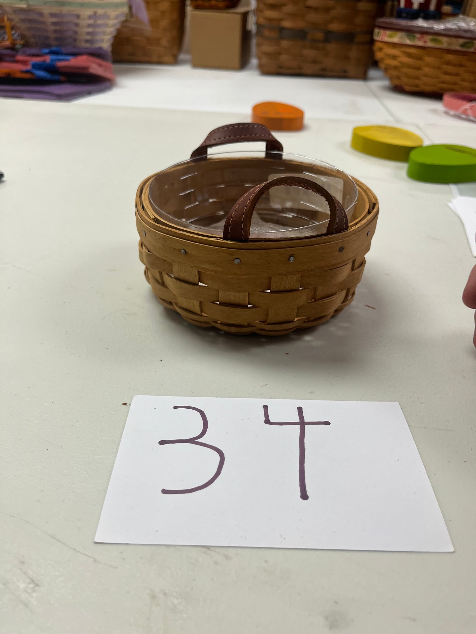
Can u tell how long the basket rim at (253, 243) is
I need it in centimetres. Answer in JSON. -> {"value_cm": 15.5}
Can u tell how long the yellow plastic lid at (385, 141) is
I need it in centimetres. Answer in JSON. -> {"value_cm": 7.9}
Can u tell how long the orange plastic lid at (278, 116) is
I need it in centimetres. Answer in JSON. -> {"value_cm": 6.4}
In this image, is the large woven basket at (252, 264) narrower than 9.4 cm? Answer in JSON. -> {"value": false}
Checking: how far is the basket rim at (253, 243) from my camera right now in centimetres? Answer in JSON. -> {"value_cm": 50.9}
